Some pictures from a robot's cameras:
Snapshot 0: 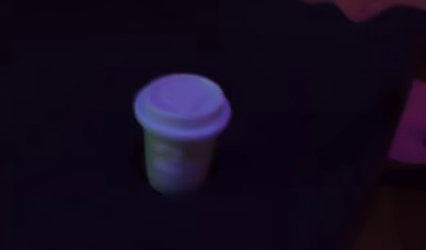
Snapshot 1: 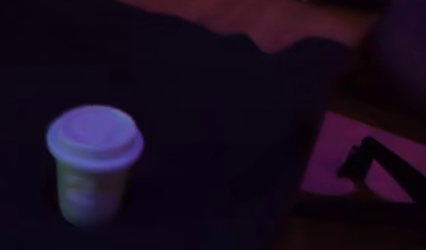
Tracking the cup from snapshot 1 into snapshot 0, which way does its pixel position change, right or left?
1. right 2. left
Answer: 1.
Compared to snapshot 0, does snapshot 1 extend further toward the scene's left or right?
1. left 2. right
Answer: 2.
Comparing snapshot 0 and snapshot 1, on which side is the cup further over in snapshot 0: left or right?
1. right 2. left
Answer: 1.
